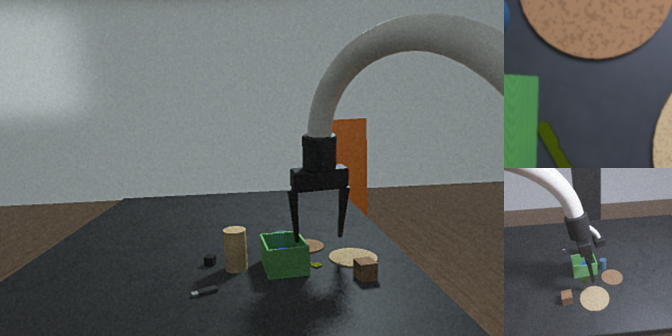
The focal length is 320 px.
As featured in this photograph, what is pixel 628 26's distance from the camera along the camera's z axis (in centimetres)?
16.9

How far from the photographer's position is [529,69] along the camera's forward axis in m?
0.179

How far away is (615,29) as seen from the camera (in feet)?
0.557

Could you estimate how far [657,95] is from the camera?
0.564 ft

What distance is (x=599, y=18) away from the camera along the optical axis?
0.560 ft

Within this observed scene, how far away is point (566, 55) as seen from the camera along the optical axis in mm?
177

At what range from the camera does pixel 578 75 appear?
0.578 feet

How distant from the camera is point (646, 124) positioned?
17.3cm

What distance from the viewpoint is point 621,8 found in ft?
0.556
